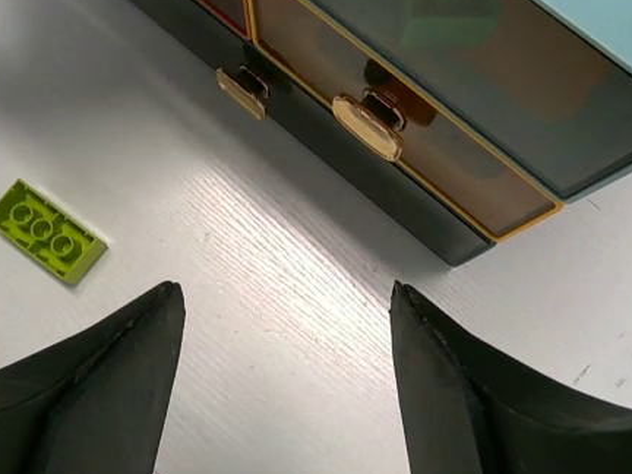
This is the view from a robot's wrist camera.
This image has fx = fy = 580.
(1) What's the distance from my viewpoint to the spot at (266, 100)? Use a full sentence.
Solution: The spot at (266, 100) appears at a camera distance of 34.0 cm.
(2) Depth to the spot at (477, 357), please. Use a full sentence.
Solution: The estimated depth of the spot at (477, 357) from the camera is 9.6 cm.
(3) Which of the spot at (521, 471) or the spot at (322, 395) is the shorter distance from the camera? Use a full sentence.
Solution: Of the spot at (521, 471) and the spot at (322, 395), the one in front from the camera's view is the spot at (521, 471).
